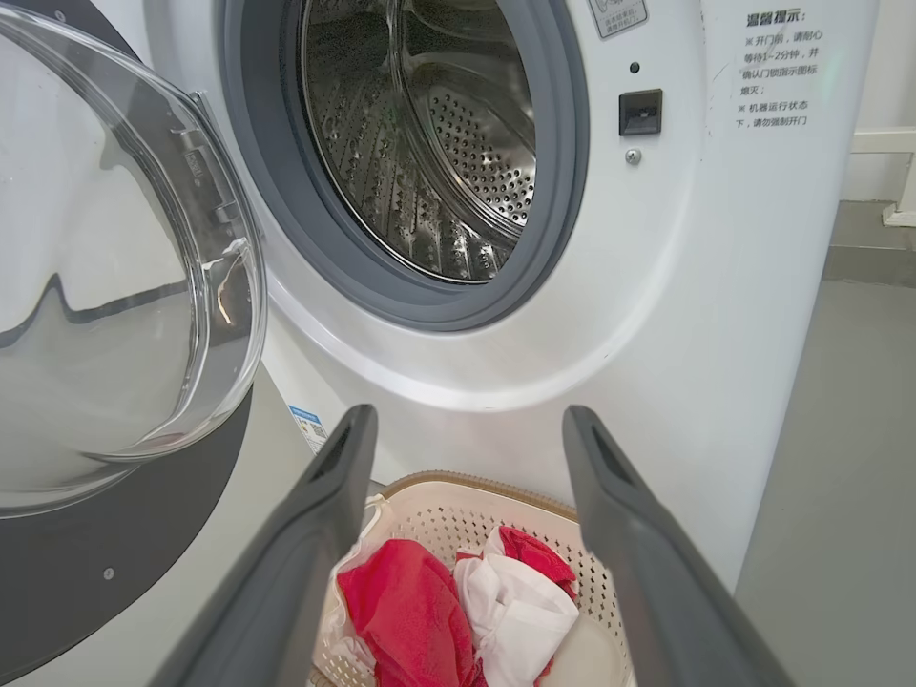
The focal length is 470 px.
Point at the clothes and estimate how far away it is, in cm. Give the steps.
Position in the image: (418, 592)
Edge pixels: (364, 642), (459, 604)
Apparent size = √((459 - 364)² + (642 - 604)²) = 102 px
True size ≈ 9.4 cm
Depth = focal length · true size / apparent size = 470 · 9.4 / 102 = 43.3 cm
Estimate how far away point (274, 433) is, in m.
0.872
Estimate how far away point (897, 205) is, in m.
0.871
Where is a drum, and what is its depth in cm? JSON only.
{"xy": [418, 144], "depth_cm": 71.3}
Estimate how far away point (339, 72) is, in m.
0.583
